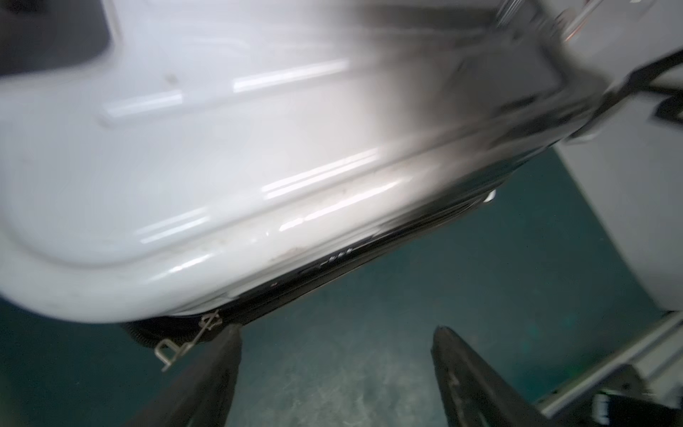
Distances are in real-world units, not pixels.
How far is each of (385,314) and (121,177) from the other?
294 mm

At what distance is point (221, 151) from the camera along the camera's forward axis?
9.2cm

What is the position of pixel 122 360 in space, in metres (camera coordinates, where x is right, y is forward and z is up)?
(-0.206, 0.226, -0.134)

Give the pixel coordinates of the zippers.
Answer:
(333, 258)

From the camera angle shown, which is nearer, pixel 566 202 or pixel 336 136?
pixel 336 136

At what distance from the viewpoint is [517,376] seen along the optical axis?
32.0 cm

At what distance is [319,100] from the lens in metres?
0.109

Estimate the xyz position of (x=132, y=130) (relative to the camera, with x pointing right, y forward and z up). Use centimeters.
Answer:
(-7.3, 8.5, 2.6)

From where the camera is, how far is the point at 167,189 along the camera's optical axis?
8.4cm

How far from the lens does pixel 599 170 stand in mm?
541

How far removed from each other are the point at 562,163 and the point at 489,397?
649 millimetres

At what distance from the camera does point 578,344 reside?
36.3cm

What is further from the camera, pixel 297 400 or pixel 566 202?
pixel 566 202

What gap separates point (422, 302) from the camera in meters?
0.324

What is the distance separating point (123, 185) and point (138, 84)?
0.037m

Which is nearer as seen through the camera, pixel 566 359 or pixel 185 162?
pixel 185 162

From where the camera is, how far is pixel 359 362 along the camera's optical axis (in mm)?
278

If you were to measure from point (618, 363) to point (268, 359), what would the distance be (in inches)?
20.49
